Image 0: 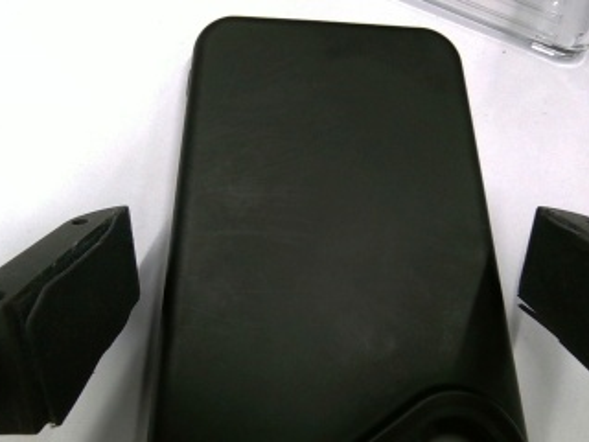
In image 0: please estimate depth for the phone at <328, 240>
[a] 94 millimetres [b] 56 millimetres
a
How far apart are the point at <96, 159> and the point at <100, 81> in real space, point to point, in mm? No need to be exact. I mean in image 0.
26 millimetres.
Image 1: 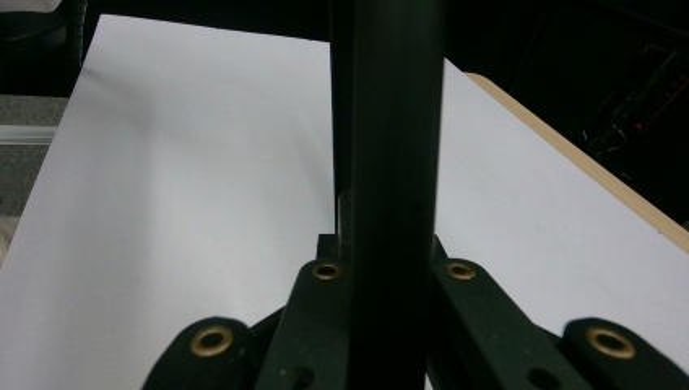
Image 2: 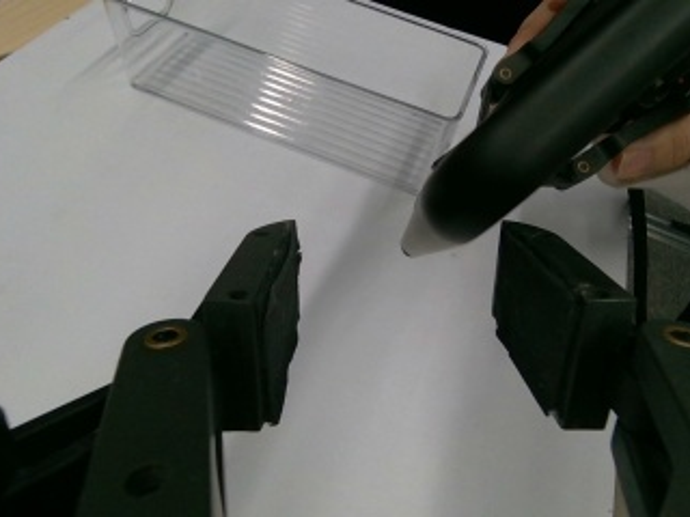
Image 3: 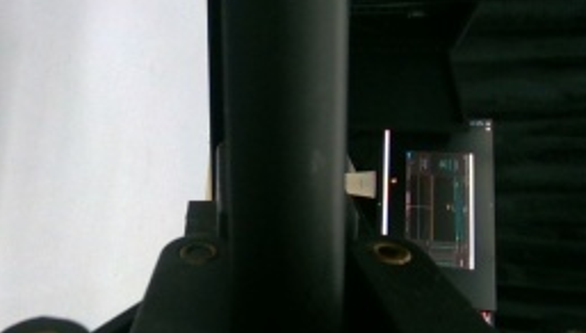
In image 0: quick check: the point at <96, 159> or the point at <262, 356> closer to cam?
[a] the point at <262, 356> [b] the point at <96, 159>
a
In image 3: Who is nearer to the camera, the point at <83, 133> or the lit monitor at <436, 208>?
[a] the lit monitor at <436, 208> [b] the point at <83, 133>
b
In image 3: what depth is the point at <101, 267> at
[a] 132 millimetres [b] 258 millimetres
b
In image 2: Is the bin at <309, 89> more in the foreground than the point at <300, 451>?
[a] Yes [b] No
b
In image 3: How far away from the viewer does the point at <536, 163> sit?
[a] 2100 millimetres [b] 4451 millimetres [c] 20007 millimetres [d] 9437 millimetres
a
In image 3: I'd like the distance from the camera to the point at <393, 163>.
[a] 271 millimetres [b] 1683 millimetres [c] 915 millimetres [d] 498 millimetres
b
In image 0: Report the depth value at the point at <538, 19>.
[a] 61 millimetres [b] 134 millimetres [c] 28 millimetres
b
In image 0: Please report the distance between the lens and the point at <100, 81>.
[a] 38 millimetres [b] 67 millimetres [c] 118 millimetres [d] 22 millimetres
c
